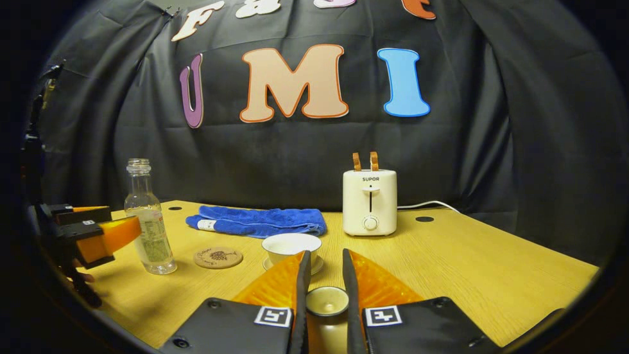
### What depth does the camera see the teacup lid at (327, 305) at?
95 millimeters from the camera.

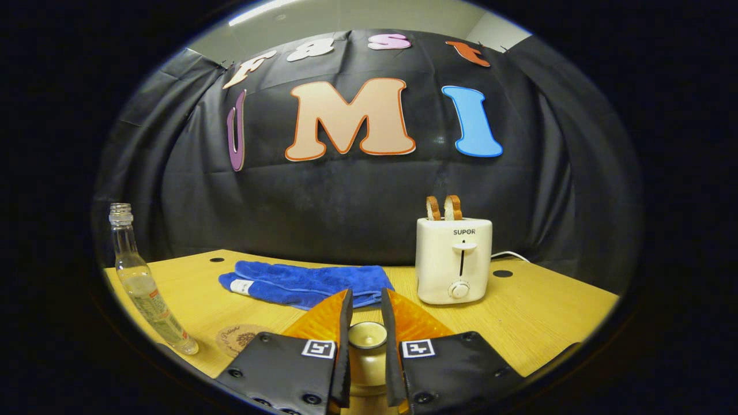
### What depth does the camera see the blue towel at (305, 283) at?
341 millimeters from the camera.

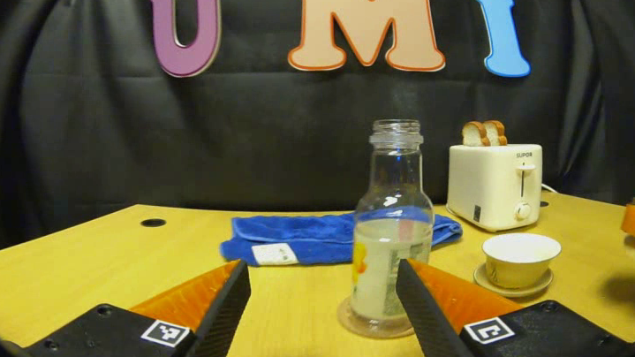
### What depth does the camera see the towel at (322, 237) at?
412 millimeters from the camera.

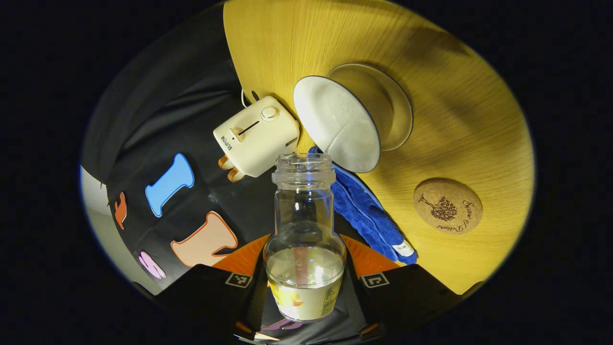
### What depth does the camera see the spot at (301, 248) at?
87 millimeters from the camera.

